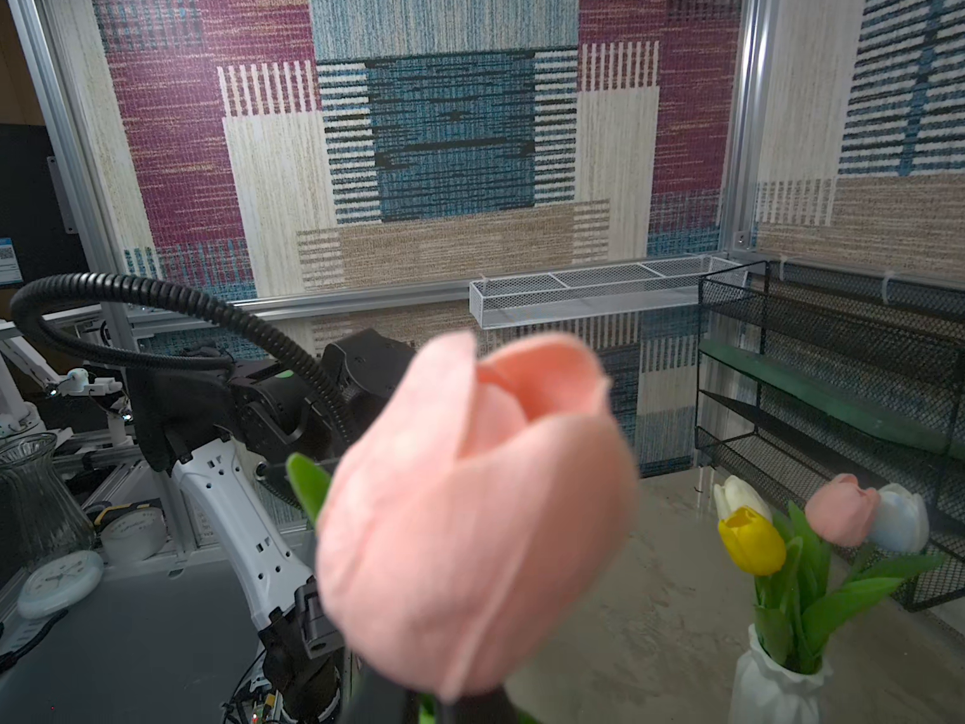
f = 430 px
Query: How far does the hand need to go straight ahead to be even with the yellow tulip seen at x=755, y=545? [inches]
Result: 5.5 inches
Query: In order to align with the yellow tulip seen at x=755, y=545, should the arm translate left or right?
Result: Right
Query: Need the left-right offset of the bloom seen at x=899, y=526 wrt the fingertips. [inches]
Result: Right: 12.9 inches
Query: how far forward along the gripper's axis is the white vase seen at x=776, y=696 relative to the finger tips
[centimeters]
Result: 12.5 centimeters
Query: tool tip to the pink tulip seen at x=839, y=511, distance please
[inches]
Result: 13.5 inches
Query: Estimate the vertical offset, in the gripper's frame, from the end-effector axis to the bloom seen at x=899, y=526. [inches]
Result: Down: 6.1 inches
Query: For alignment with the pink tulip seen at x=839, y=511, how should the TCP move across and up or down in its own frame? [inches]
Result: Right: 10.9 inches and down: 5.4 inches
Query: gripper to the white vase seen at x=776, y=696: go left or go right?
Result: Right
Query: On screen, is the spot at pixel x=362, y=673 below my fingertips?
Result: Yes
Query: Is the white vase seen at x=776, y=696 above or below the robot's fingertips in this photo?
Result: Below
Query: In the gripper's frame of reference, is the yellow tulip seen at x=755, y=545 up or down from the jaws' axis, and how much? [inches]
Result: Down: 6.1 inches
